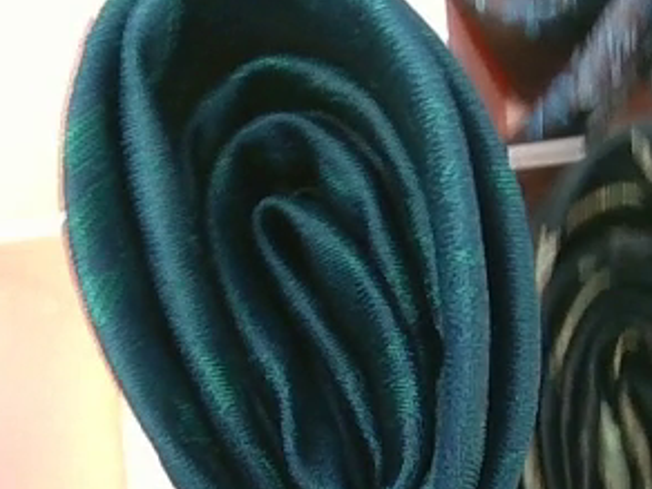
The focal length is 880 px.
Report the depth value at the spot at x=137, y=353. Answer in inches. 3.7in
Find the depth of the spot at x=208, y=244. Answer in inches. 3.9in
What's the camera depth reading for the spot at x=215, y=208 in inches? 3.9in
